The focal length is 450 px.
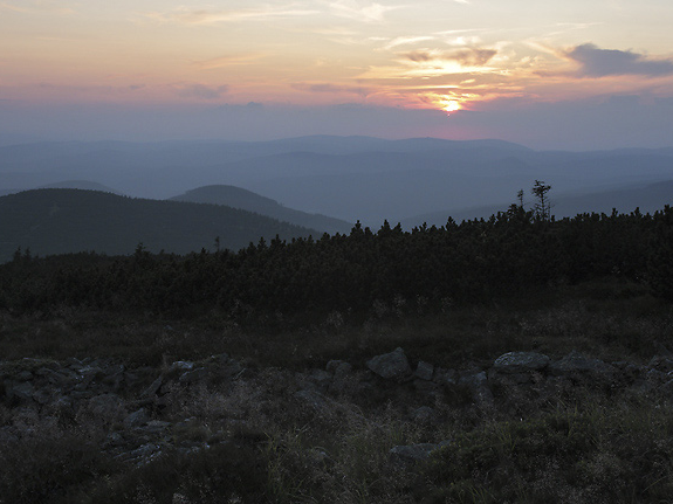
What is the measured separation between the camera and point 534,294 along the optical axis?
43.4 feet

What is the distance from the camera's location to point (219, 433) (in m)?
5.50

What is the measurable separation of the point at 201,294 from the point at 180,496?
36.2ft

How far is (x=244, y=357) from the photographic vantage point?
10.4 metres

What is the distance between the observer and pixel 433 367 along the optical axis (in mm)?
9379

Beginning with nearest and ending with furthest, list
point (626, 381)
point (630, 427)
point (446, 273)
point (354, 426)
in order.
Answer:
1. point (630, 427)
2. point (354, 426)
3. point (626, 381)
4. point (446, 273)

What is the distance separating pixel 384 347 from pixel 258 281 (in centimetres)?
535

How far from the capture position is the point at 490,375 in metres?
8.55

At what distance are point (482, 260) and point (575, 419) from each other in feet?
28.7

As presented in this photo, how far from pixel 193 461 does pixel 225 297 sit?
9.80 metres

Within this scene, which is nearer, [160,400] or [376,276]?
[160,400]

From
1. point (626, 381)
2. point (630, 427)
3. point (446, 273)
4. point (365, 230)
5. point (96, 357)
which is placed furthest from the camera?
point (365, 230)

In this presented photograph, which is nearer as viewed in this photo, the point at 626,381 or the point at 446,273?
the point at 626,381

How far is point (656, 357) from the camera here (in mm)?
8538

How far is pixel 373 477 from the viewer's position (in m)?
4.73

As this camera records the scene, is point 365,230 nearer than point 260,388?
No

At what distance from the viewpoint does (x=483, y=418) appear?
6.83 metres

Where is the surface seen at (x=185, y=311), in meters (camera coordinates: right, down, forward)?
(-4.77, 1.89, 14.24)

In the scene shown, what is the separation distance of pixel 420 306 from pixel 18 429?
948cm

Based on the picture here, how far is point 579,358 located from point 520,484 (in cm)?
495

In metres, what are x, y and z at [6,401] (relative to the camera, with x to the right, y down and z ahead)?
(-6.55, 2.98, 8.95)

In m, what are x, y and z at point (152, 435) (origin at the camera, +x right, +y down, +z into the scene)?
(-2.49, 2.49, 6.10)

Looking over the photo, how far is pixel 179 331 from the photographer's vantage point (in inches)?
498
